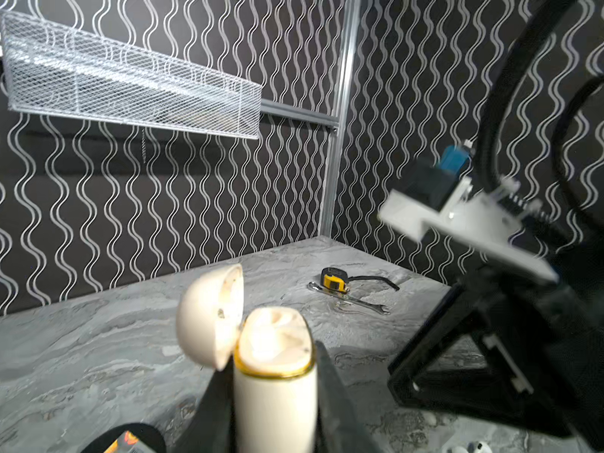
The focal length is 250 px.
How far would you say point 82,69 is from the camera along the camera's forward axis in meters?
0.319

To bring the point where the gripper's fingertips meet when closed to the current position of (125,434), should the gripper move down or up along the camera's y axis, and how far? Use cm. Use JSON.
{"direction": "down", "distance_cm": 14.7}

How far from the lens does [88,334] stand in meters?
0.373

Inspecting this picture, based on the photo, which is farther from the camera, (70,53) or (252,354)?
(70,53)

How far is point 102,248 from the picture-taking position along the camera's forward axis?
495mm

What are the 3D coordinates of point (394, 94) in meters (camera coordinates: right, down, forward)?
(0.289, -0.393, 0.816)

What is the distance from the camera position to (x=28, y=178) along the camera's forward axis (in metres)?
0.386

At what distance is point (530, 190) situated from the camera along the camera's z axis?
24.38 inches

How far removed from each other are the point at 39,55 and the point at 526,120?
0.895 meters

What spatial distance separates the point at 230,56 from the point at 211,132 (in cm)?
27.4

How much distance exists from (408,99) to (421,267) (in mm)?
480

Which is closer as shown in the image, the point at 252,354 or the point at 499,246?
the point at 252,354

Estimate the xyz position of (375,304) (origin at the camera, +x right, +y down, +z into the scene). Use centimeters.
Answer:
(15.8, 16.1, 58.9)

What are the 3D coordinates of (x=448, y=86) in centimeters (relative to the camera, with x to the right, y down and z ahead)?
(39.0, -35.5, 70.5)

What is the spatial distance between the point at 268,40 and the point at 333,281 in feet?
2.073

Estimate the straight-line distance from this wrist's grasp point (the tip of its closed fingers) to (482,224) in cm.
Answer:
13.7

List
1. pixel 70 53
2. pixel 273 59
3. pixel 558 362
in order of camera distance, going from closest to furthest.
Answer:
pixel 558 362
pixel 70 53
pixel 273 59

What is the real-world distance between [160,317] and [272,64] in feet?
2.202

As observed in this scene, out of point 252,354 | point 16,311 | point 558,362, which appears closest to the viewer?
point 252,354

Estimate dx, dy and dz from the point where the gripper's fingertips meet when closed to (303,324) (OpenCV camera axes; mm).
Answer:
(9, -17, -16)

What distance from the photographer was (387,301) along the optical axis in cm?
60.7

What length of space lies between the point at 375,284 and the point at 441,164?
547mm

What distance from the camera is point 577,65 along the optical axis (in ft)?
1.782

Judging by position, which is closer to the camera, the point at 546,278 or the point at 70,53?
the point at 546,278

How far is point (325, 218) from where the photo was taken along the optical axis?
1043 millimetres

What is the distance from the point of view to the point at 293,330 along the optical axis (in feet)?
0.258

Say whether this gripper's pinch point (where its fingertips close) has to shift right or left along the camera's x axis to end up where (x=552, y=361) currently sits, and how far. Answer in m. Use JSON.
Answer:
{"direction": "right", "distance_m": 0.127}
